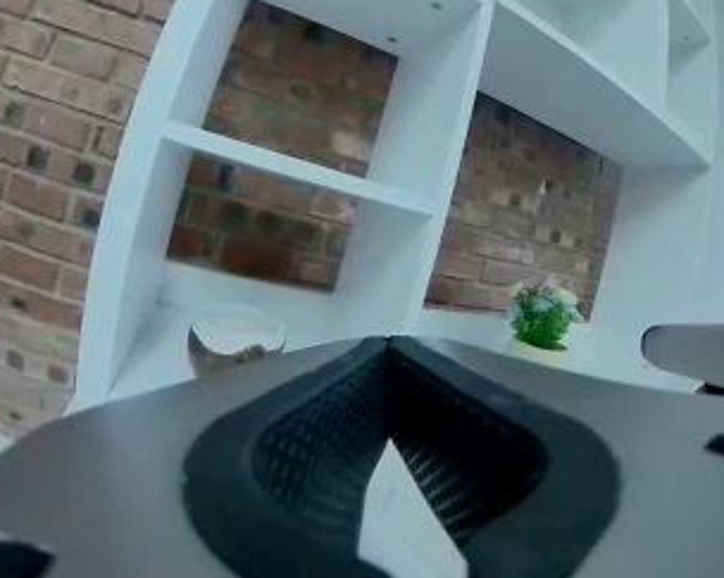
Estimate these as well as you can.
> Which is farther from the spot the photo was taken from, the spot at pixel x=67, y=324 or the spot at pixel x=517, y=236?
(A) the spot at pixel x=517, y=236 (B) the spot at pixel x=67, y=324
A
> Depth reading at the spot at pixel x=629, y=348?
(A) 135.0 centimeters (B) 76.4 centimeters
B
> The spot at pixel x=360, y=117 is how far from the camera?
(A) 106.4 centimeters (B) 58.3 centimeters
B
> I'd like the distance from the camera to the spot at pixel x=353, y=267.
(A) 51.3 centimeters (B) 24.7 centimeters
A
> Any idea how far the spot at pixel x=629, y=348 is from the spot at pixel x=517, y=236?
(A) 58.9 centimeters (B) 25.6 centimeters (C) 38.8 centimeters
C
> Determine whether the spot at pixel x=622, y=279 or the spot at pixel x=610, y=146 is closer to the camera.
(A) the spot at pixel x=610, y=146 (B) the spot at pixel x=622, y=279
A
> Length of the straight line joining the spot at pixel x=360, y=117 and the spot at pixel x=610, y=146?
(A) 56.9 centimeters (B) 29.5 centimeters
A
